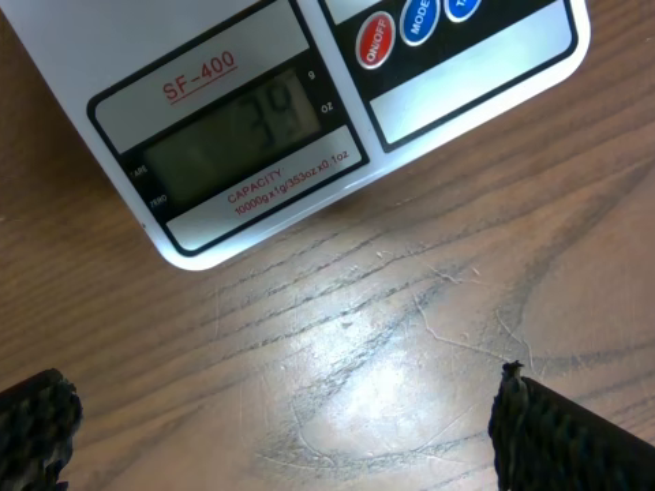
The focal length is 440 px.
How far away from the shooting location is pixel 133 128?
12.6 centimetres

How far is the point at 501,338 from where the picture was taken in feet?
0.60

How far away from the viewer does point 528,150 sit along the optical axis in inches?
6.50

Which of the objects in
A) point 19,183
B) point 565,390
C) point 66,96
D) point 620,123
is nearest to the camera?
point 66,96

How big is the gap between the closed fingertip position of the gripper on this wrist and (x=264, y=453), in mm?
102

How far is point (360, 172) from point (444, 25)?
0.161 ft

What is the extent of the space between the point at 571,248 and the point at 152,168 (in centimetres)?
15.4

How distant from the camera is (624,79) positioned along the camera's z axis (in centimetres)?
16.4

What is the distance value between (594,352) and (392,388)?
0.08 metres

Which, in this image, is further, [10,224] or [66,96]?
[10,224]

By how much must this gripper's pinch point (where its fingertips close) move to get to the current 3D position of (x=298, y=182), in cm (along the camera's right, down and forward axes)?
(0.0, -5.4, 4.6)

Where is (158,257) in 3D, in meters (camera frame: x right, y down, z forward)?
(-0.062, 0.004, 0.157)

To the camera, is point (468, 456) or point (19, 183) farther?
point (468, 456)

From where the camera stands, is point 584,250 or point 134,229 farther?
point 584,250

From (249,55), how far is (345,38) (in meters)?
0.03

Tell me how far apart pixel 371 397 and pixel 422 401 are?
21mm

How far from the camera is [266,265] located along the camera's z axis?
0.16 metres

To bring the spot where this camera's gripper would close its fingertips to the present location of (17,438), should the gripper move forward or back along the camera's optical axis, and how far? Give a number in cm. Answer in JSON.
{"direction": "back", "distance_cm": 2.1}

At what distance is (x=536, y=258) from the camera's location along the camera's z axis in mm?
175

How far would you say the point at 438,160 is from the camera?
0.16 meters

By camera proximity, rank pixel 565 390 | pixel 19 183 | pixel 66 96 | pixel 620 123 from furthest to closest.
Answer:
pixel 565 390, pixel 620 123, pixel 19 183, pixel 66 96

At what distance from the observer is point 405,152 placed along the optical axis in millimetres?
144

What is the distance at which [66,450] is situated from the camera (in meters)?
0.09

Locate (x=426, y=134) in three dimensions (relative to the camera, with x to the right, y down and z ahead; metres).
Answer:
(0.031, -0.035, 0.143)

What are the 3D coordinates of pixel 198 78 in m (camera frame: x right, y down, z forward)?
(-0.038, -0.049, 0.125)

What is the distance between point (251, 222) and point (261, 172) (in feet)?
0.06

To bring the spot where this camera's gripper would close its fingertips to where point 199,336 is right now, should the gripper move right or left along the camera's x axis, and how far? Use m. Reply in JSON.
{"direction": "left", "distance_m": 0.039}
